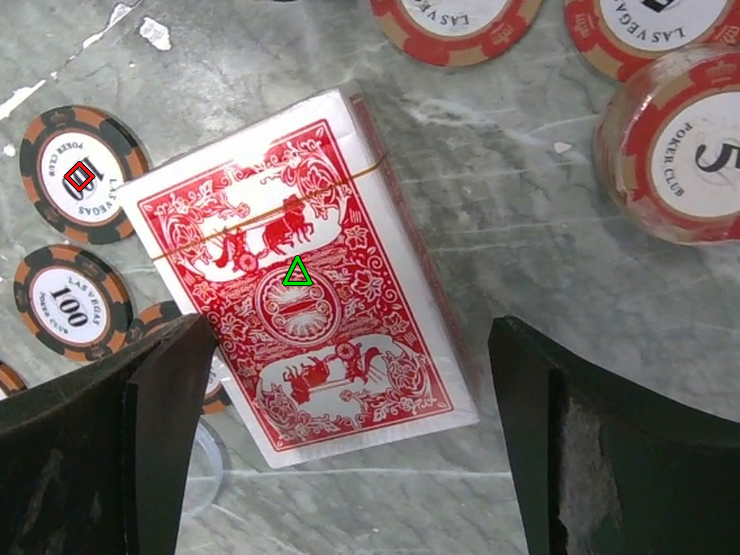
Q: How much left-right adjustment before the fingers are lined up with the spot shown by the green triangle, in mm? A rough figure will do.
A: left 12 mm
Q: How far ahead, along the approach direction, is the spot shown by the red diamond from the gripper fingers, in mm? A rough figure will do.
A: ~39 mm
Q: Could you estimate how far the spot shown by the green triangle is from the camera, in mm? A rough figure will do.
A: ~139 mm
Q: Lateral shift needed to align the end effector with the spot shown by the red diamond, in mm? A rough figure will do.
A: left 78 mm
